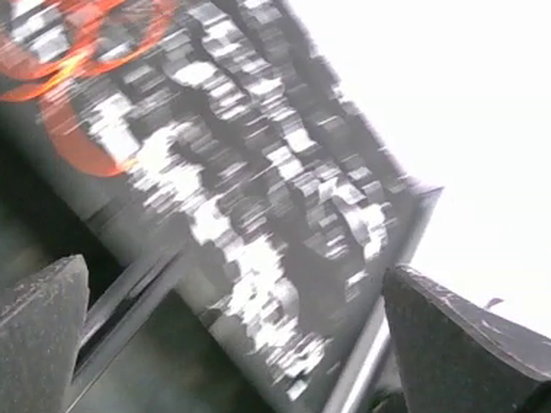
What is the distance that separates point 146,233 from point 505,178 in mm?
434

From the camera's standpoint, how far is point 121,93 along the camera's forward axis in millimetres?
392

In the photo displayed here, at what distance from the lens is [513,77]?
572 millimetres

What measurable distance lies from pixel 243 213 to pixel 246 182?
1.08 inches

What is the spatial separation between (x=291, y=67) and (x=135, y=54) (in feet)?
0.578

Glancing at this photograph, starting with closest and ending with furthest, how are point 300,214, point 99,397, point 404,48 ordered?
point 99,397
point 300,214
point 404,48

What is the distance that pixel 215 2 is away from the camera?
19.42 inches

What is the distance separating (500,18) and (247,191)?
11.91 inches

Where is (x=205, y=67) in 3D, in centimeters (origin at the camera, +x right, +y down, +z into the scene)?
(-5.7, -11.3, 46.0)

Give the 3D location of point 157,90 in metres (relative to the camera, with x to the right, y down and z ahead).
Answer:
(-0.088, -0.086, 0.417)

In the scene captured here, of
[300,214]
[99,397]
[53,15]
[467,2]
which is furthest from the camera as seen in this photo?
[467,2]

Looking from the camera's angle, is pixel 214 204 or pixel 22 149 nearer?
pixel 22 149

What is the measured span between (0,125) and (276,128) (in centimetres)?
24.1

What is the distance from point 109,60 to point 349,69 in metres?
0.297

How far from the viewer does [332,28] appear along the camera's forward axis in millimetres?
606

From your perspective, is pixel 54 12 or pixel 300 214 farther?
pixel 300 214

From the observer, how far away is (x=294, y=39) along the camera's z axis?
55.9 centimetres

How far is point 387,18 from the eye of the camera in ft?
1.924

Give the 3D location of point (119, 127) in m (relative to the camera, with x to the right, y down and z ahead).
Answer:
(-0.107, -0.054, 0.384)

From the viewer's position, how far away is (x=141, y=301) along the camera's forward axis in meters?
0.262

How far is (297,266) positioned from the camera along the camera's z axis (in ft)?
1.530

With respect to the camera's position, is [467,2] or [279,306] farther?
[467,2]

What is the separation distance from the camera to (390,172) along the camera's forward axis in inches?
23.96
